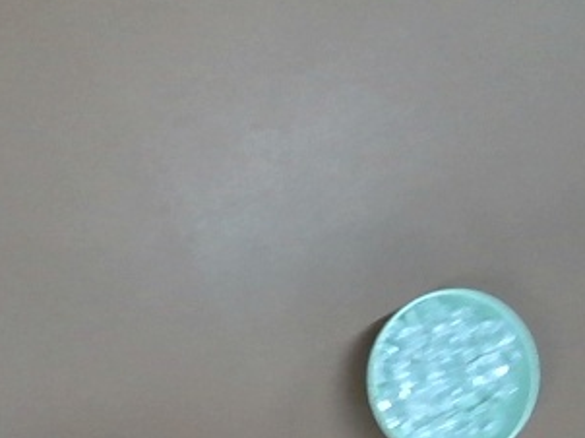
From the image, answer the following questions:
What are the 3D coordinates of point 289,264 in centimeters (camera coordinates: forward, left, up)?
(61.5, 0.3, -3.8)

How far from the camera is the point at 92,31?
608 mm

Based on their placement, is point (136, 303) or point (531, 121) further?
point (531, 121)

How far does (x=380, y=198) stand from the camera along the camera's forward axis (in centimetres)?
63.4

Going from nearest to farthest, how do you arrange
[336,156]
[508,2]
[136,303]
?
[136,303]
[336,156]
[508,2]

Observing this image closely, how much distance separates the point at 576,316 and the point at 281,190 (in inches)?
10.90

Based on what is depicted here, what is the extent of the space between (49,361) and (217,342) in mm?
134

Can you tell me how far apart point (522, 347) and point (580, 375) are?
97 millimetres

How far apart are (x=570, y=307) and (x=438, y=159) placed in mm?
171

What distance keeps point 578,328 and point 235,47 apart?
1.234 feet

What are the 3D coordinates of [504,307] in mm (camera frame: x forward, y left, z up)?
(585, -163, -69)

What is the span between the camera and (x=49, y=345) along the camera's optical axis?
0.57 m

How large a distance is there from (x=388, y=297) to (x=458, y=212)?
0.09 metres

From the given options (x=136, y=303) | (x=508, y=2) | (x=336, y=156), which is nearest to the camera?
(x=136, y=303)

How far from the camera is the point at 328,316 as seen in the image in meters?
0.62

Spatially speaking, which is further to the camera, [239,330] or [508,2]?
[508,2]

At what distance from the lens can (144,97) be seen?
60.9 cm

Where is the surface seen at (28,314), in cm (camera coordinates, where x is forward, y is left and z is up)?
(57.5, 20.8, -7.5)

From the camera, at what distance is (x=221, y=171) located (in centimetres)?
61.4

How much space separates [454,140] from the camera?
651 mm

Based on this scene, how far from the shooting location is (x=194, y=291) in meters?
0.60

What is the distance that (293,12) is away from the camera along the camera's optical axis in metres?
0.64
